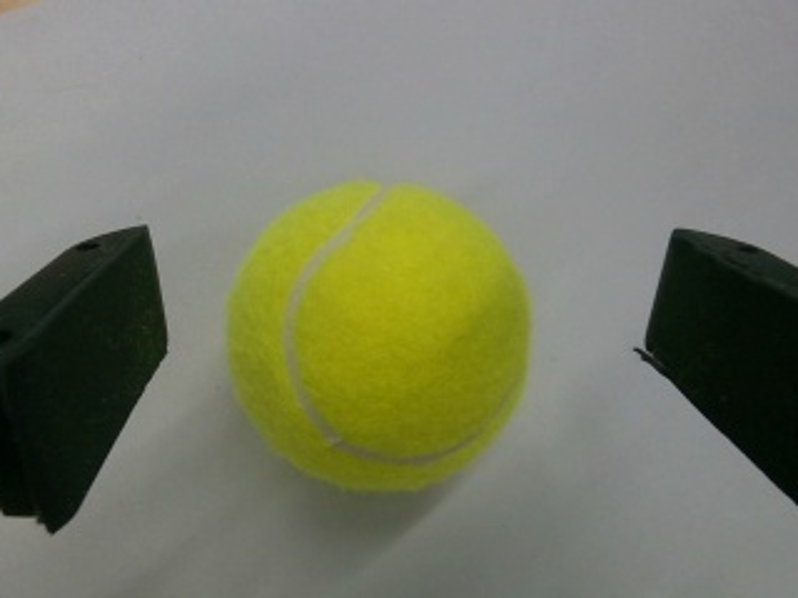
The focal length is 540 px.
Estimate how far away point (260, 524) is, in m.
0.130
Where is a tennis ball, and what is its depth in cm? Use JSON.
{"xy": [380, 305], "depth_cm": 9.2}
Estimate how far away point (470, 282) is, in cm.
9.7
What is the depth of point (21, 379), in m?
0.061
